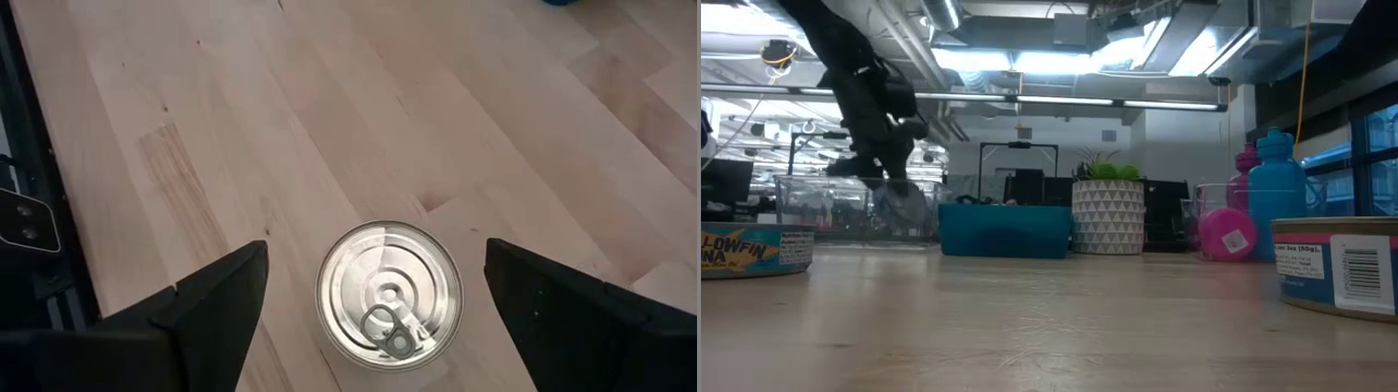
Q1. Any idea how far the silver-topped can seen at (389, 292) is from the point at (176, 222)?
A1. Taking depth into account, the silver-topped can seen at (389, 292) and the point at (176, 222) are 170 millimetres apart.

Q2. Measure the point at (395, 288) to the point at (311, 149), straight line.
A2. The segment joining the point at (395, 288) and the point at (311, 149) has a length of 135 millimetres.

Q3. Please report the distance between the lens and the point at (201, 65).
A3. The camera's distance to the point at (201, 65) comes out to 323 millimetres.

Q4. Tell me the distance from the viewpoint to the point at (369, 225).
A4. The point at (369, 225) sits 221 millimetres from the camera.

Q5. Compare the depth of the point at (176, 222) and the silver-topped can seen at (389, 292). Which is farther?
A5. Seen from the camera, of the point at (176, 222) and the silver-topped can seen at (389, 292) the further one is the point at (176, 222).

Q6. How far into the scene is the point at (395, 288), counting from the camera?
A6. The point at (395, 288) appears at a camera distance of 210 millimetres.

Q7. The point at (169, 57) and the point at (303, 275): which of them is farther from the lens?
A7. Of the two, the point at (169, 57) and the point at (303, 275), the farther is the point at (169, 57).

Q8. Please tell me the depth of the point at (311, 149) as seen from the camera.
A8. The point at (311, 149) appears at a camera distance of 289 millimetres.

